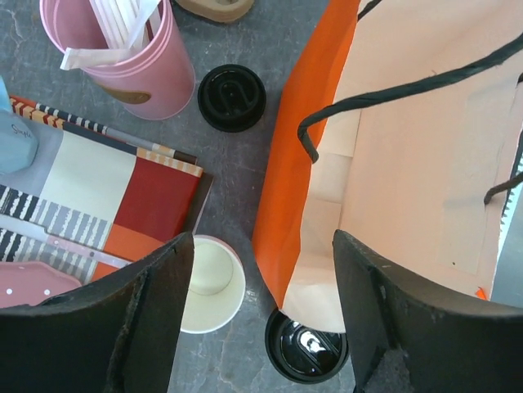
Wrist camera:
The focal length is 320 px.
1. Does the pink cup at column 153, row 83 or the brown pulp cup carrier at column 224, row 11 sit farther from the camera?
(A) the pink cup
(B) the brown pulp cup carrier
B
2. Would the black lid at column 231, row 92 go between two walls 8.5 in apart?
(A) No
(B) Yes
B
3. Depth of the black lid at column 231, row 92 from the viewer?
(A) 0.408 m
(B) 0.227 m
A
